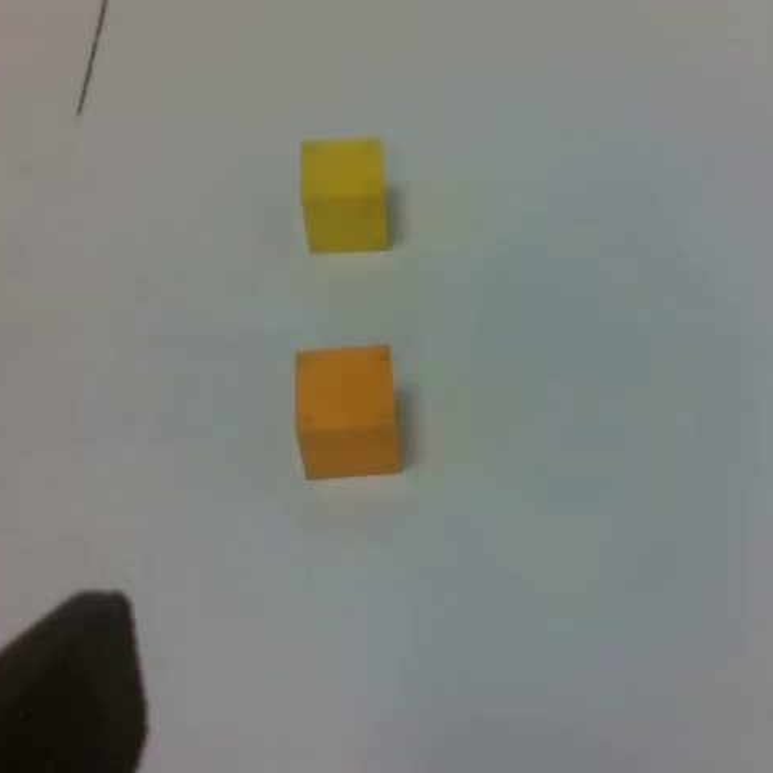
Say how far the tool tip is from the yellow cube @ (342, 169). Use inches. From the end effector fingertips to the yellow cube @ (342, 169) it is 14.9 inches.
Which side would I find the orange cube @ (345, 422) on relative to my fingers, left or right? The orange cube @ (345, 422) lies to the gripper's left.
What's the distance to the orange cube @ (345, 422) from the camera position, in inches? The distance from the camera to the orange cube @ (345, 422) is 15.0 inches.
